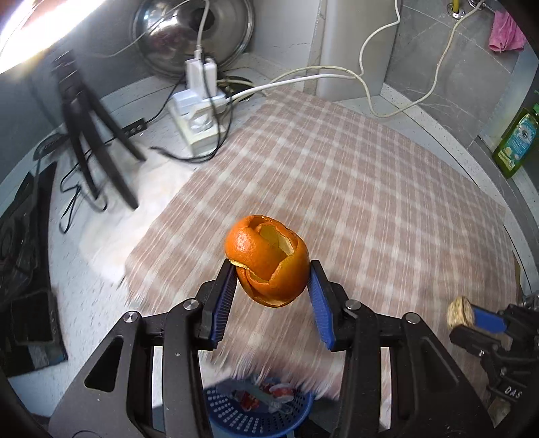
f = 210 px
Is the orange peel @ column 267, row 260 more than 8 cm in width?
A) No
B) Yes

A)

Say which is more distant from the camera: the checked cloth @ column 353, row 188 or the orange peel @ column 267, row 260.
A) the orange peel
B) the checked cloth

B)

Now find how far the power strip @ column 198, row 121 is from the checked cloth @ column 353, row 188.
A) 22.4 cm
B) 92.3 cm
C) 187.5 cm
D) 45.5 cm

A)

